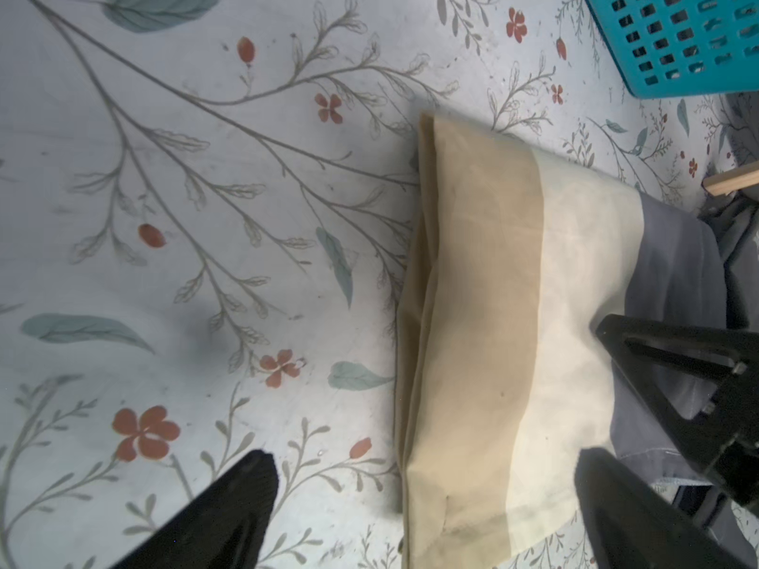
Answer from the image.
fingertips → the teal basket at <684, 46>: 25.6 cm
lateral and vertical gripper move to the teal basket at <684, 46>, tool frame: right: 15.5 cm / up: 12.0 cm
